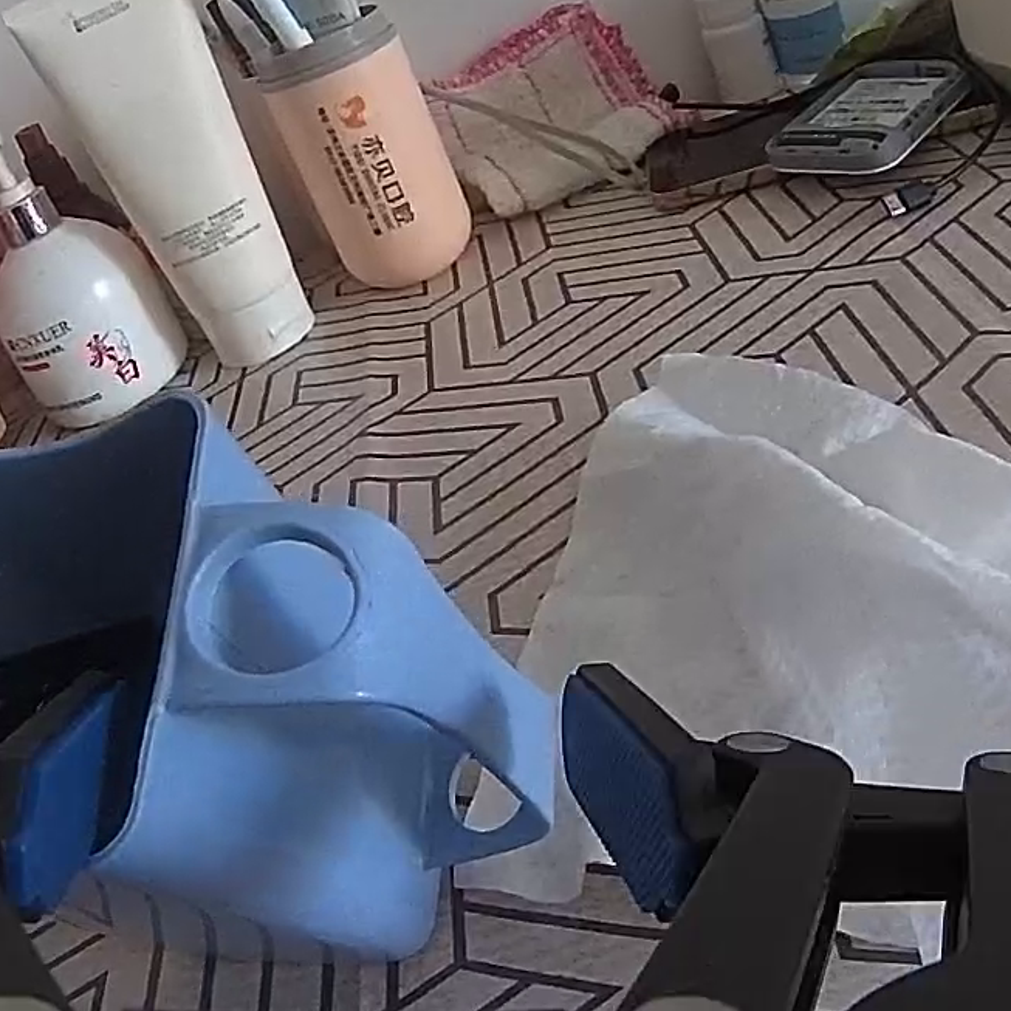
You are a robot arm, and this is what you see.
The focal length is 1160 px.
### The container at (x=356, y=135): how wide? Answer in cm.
About 6.0 cm.

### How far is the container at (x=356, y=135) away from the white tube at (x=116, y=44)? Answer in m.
About 0.104 m.

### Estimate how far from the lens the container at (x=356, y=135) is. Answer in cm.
About 45.6 cm.

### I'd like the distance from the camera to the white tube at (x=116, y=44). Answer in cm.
About 44.2 cm.

